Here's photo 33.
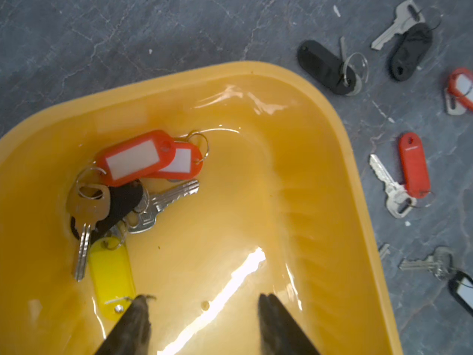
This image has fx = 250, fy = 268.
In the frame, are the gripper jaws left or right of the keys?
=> right
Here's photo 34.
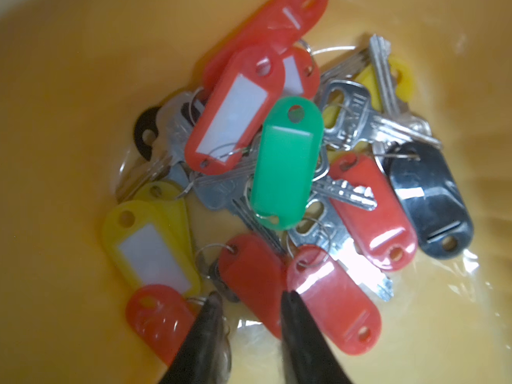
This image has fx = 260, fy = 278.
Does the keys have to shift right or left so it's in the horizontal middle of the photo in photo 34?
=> left
